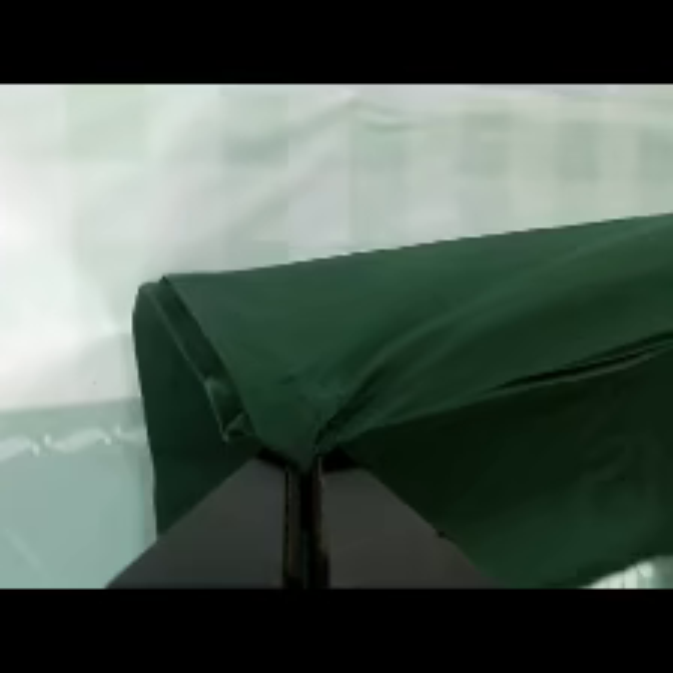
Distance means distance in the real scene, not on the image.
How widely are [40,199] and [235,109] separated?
115 mm

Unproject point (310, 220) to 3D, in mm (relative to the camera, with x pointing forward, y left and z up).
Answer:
(420, 1, 74)

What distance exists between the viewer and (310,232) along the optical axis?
42.0cm

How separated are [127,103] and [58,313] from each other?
0.113 metres

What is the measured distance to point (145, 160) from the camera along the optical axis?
375 mm

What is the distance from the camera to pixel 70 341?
36.6 centimetres

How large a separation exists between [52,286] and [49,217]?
34 millimetres

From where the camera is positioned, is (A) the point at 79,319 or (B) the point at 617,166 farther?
(B) the point at 617,166

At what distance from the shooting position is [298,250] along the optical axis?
16.45 inches

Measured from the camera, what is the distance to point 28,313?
0.356 metres

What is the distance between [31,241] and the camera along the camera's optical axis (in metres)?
0.354

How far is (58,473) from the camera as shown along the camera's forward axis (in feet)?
1.214

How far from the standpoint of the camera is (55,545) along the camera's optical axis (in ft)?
1.223

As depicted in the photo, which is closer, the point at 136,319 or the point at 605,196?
the point at 136,319

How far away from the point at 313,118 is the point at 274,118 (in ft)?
0.080

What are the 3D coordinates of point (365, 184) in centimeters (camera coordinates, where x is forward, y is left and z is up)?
(43.3, -3.1, 9.8)

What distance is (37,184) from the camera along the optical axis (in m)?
0.353

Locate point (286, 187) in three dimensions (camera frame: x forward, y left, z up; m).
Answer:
(0.411, 0.015, 0.092)

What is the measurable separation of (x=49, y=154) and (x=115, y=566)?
217 millimetres

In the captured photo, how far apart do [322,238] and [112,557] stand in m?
0.213
